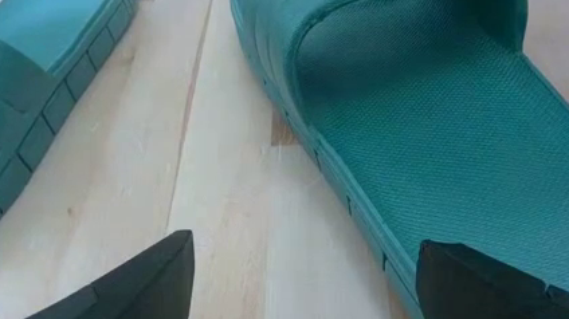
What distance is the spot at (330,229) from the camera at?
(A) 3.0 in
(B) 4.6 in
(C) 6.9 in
C
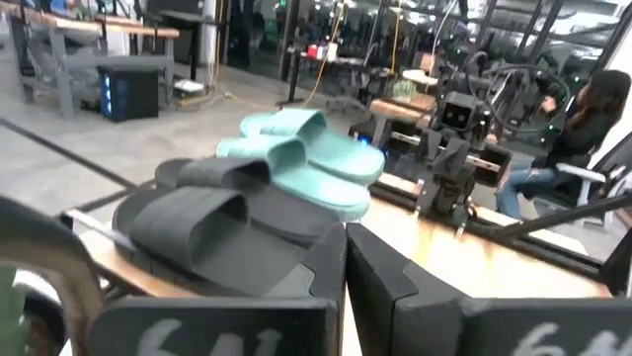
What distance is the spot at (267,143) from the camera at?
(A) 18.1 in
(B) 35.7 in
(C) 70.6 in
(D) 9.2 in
A
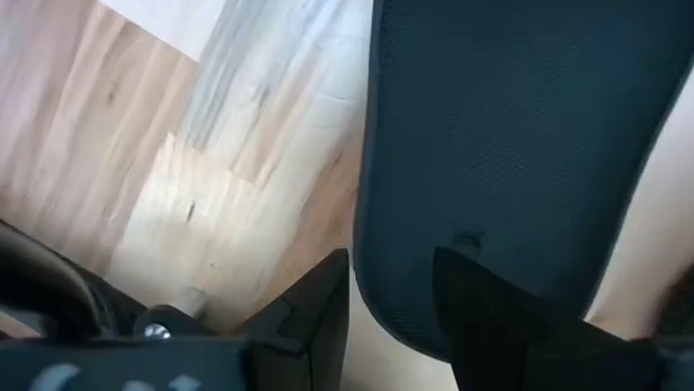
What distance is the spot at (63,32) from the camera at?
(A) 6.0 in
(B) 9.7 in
A
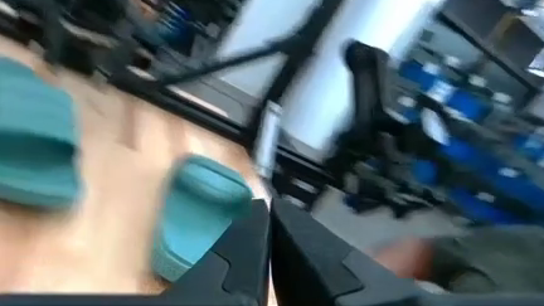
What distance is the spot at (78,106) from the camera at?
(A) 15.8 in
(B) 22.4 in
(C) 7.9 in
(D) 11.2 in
B
